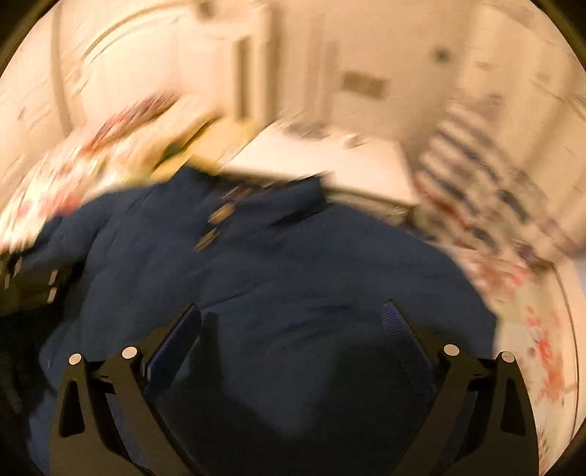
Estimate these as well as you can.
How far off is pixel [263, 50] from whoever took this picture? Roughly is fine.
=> 23 inches
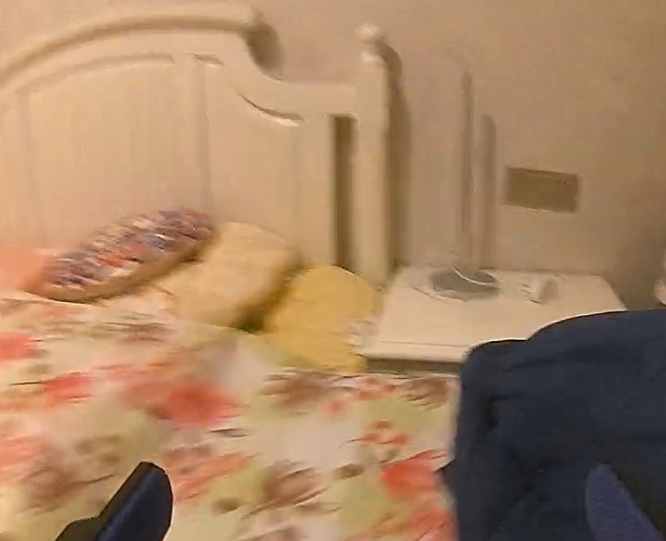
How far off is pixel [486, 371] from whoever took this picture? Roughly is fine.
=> 15 inches
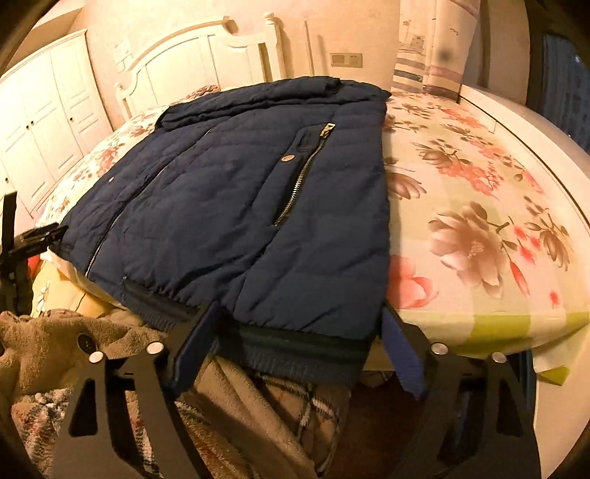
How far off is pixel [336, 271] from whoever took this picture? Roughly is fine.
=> 5 inches
